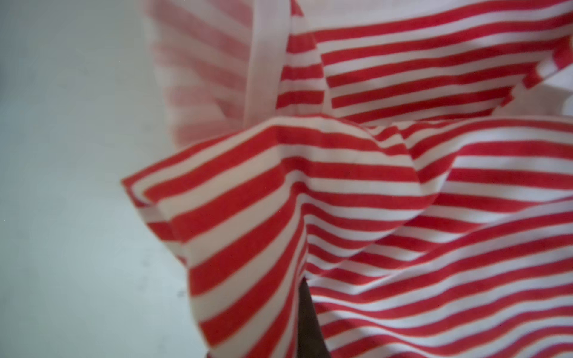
Q1. Given the point at [347, 329] and the point at [345, 253], return the one farther from the camera.
A1. The point at [347, 329].

Q2. the camera and the point at [133, 95] less than 5 centimetres apart?
A2. No.

Q3. In the actual world, the point at [52, 73] is how far from the point at [133, 95]?
A3. 4.1 centimetres.

Q4. How far is the point at [50, 36] from where the picture was taken?
A4. 10.0 centimetres.

Q5. I'd like the distance from the camera to the point at [399, 58].
A5. 9.7 centimetres.

Q6. What's the range from the camera to the point at [109, 172]?
A6. 11.3 centimetres.

Q7. Work out how far the point at [52, 73] is from the camera's viewpoint.
A7. 10.3 centimetres.

